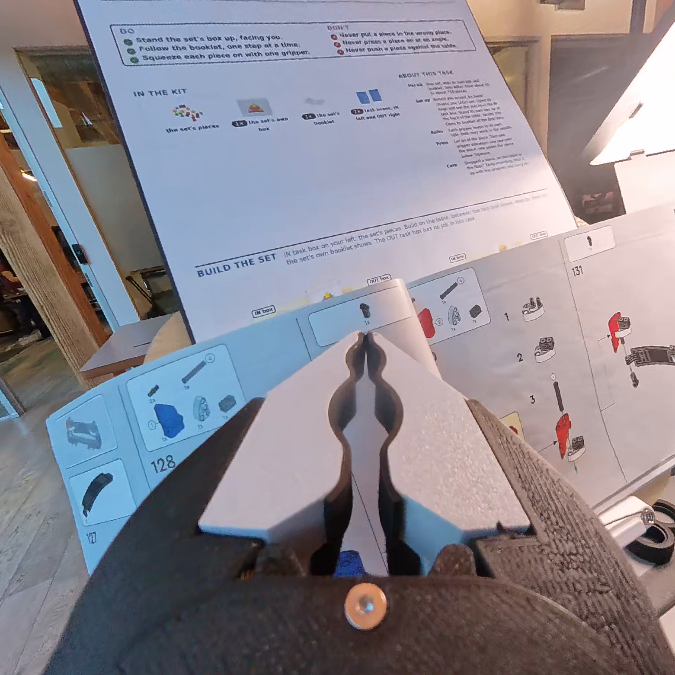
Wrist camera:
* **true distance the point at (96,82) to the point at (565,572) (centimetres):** 452.6
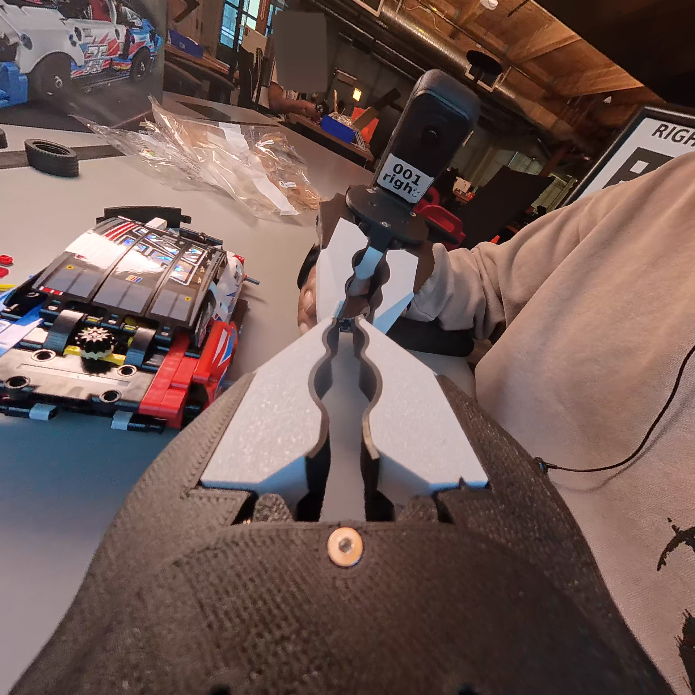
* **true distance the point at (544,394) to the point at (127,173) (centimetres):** 59.6
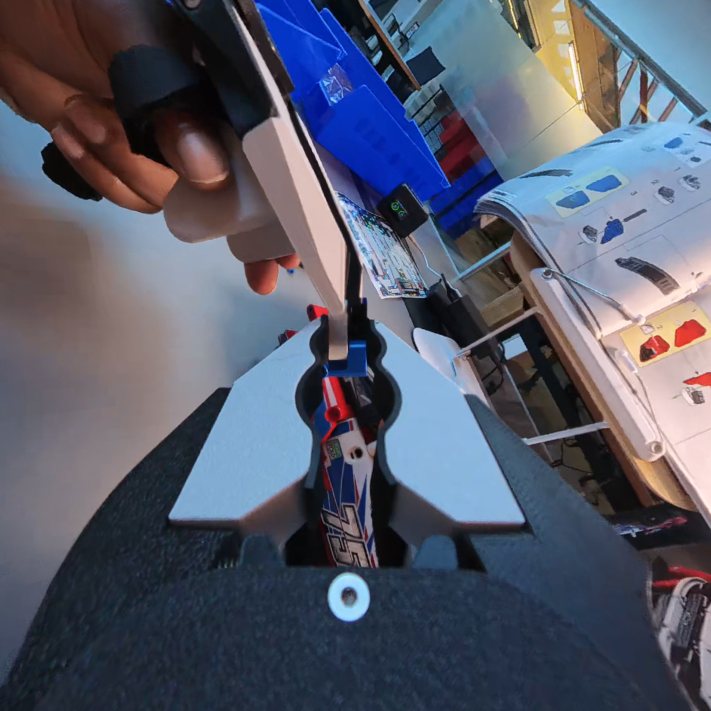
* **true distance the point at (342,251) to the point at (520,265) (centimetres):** 33.7
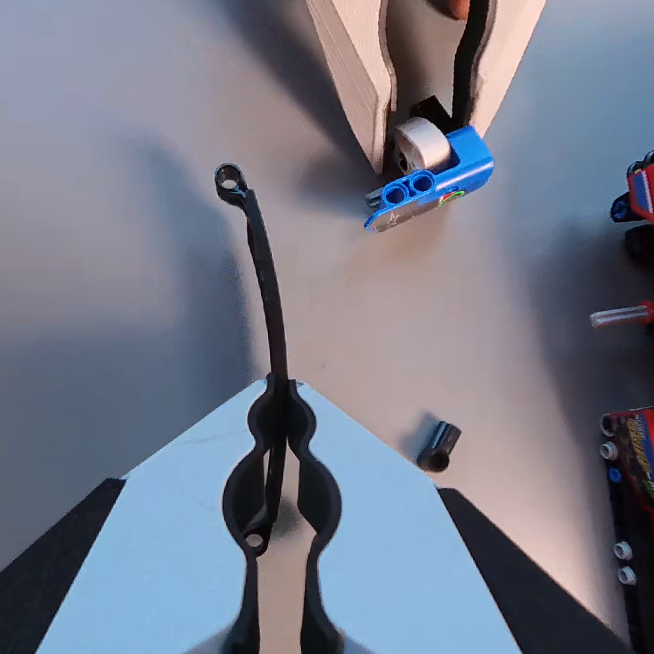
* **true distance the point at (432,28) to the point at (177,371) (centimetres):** 13.5
